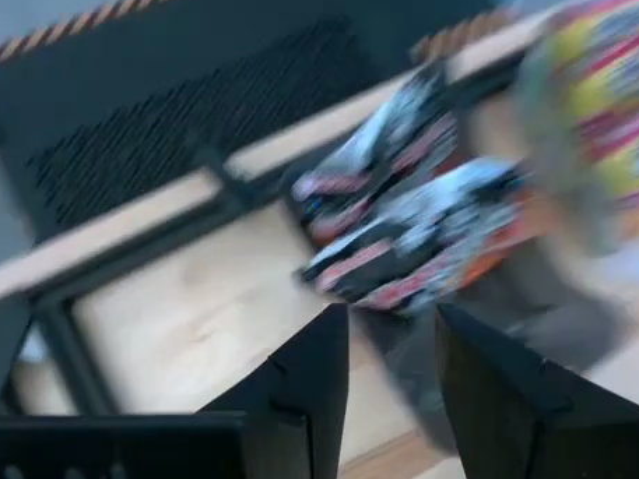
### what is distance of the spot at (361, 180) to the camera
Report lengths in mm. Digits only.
252

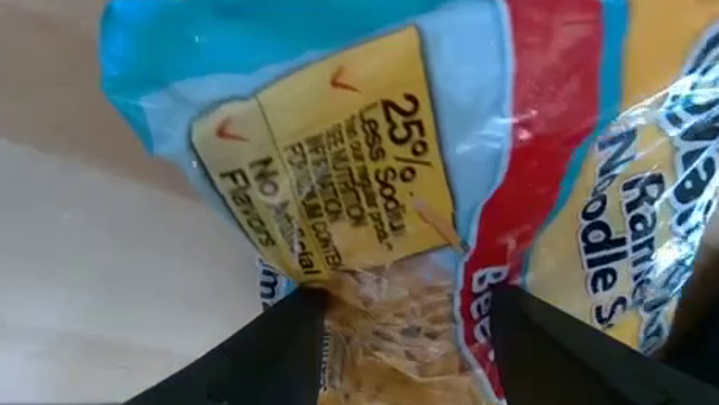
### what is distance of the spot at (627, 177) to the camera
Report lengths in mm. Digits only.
100

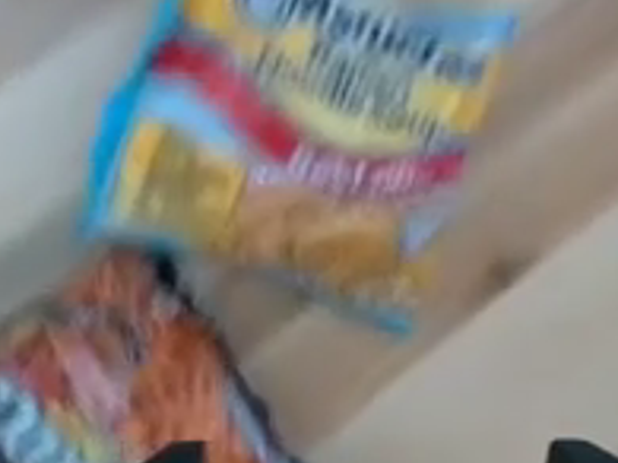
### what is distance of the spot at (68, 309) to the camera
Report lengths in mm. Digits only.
341

